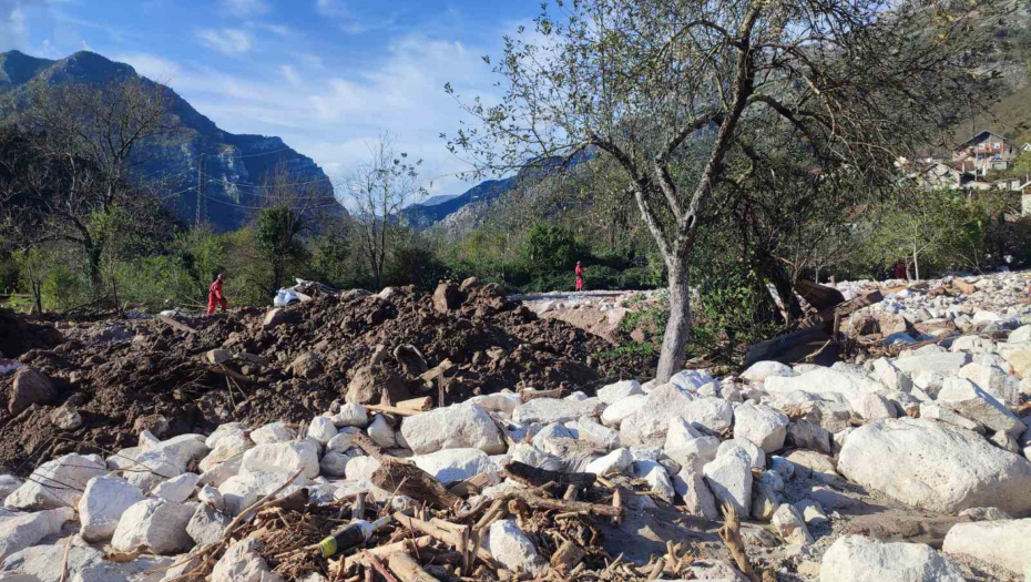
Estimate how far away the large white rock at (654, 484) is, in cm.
339.1
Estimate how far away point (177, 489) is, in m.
3.801
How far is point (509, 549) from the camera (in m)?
2.625
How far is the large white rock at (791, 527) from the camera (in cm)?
311.5
